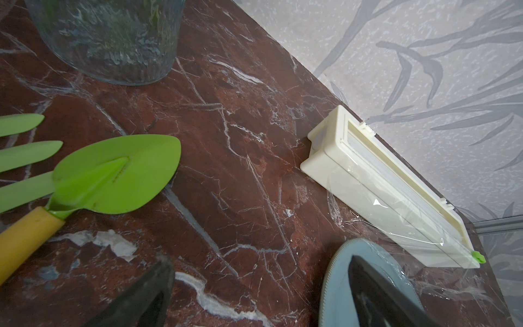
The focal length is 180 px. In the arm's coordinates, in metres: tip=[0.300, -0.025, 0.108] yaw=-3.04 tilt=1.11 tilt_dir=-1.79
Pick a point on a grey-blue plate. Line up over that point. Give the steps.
Grey-blue plate: at (337, 285)
Where the gripper would land: (203, 273)
Gap right in the image: about 0.157 m
Gap up in the image: about -0.011 m
Image right, in the arm's axes = (cos(yaw), sin(yaw)) = (cos(-3.04), sin(-3.04)) = (-0.995, -0.101)
Image up, in the arm's axes = (-sin(yaw), cos(yaw)) = (0.101, -0.995)
Move = gap right * image right + gap up * image up = 0.157 * (-0.995, -0.101) + (-0.011) * (0.101, -0.995) = (-0.157, -0.005) m
New position = tip + move = (0.300, -0.025) + (-0.157, -0.005) = (0.143, -0.030) m
Length of the move = sqrt((-0.157)^2 + (-0.005)^2) = 0.157 m
Already lined up (within 0.02 m)? 0.157 >= 0.02, so no
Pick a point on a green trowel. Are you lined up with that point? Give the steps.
Green trowel: at (118, 175)
Where the gripper would land: (203, 273)
Gap right in the image: about -0.083 m
Gap up in the image: about 0.060 m
Image right, in the arm's axes = (cos(yaw), sin(yaw)) = (cos(-3.04), sin(-3.04)) = (-0.995, -0.101)
Image up, in the arm's axes = (-sin(yaw), cos(yaw)) = (0.101, -0.995)
Move = gap right * image right + gap up * image up = -0.083 * (-0.995, -0.101) + 0.060 * (0.101, -0.995) = (0.089, -0.051) m
New position = tip + move = (0.300, -0.025) + (0.089, -0.051) = (0.389, -0.076) m
Length of the move = sqrt(0.089^2 + (-0.051)^2) = 0.103 m
Lined up (within 0.02 m)? 0.103 >= 0.02, so no
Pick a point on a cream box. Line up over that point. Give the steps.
Cream box: at (339, 158)
Where the gripper would land: (203, 273)
Gap right in the image: about 0.141 m
Gap up in the image: about 0.124 m
Image right, in the arm's axes = (cos(yaw), sin(yaw)) = (cos(-3.04), sin(-3.04)) = (-0.995, -0.101)
Image up, in the arm's axes = (-sin(yaw), cos(yaw)) = (0.101, -0.995)
Move = gap right * image right + gap up * image up = 0.141 * (-0.995, -0.101) + 0.124 * (0.101, -0.995) = (-0.128, -0.138) m
New position = tip + move = (0.300, -0.025) + (-0.128, -0.138) = (0.172, -0.163) m
Length of the move = sqrt((-0.128)^2 + (-0.138)^2) = 0.188 m
Already lined up (within 0.02 m)? 0.188 >= 0.02, so no
